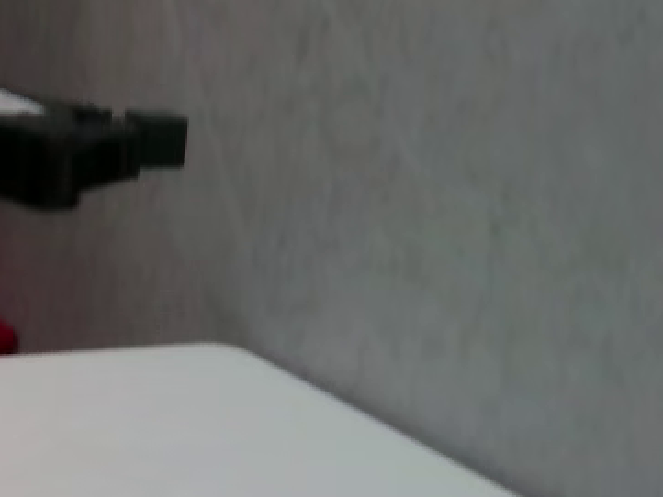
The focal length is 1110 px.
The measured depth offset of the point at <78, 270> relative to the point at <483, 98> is four hundred forty-six millimetres.
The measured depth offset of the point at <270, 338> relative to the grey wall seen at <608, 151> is two hundred sixty-seven millimetres.
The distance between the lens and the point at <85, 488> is six hundred twenty-eight millimetres.
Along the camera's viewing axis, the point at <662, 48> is six hundred twenty-one millimetres out.
